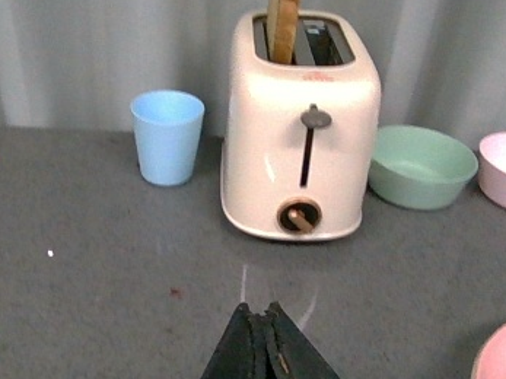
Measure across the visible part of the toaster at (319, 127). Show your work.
True size ≈ 12.7 cm
Opposite edges: (228, 119), (374, 132)
Size in the image = √((374 − 228)² + (132 − 119)²) = 147 px
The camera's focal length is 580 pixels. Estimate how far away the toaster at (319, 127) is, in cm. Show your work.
Distance from the camera = focal length × true size ÷ size in the image = 580 × 12.7 ÷ 147 = 50.1 cm
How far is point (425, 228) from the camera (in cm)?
59.7
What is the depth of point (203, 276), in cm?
52.6
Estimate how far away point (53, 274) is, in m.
0.522
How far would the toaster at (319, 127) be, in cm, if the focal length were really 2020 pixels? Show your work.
Distance from the camera = focal length × true size ÷ size in the image = 2020 × 12.7 ÷ 147 = 174.5 cm
